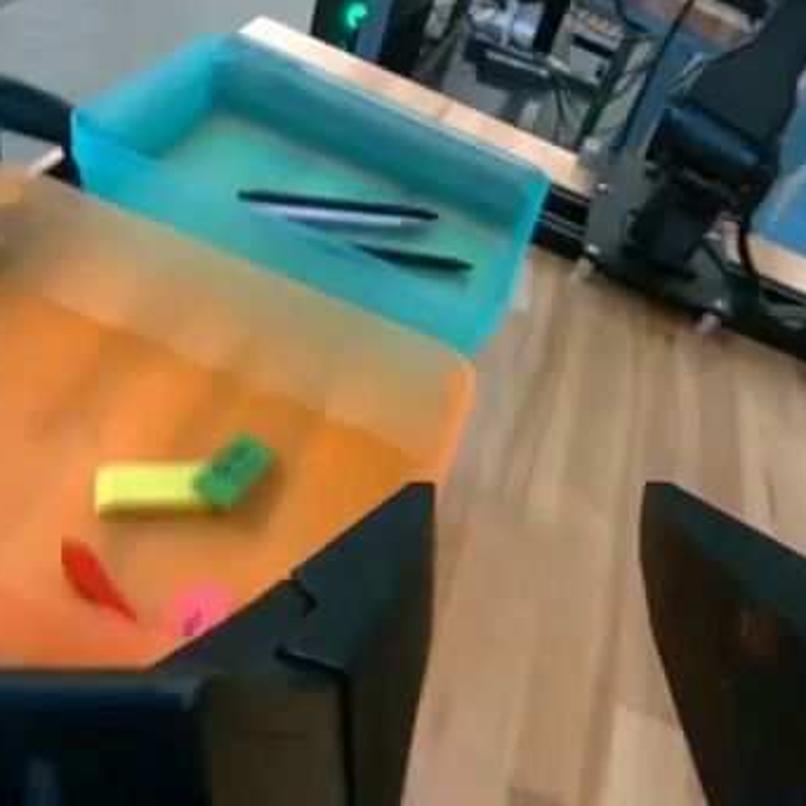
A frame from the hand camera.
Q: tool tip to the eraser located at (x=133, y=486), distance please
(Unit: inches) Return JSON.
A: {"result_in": 10.7}
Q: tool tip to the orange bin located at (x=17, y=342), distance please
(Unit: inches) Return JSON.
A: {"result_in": 13.6}
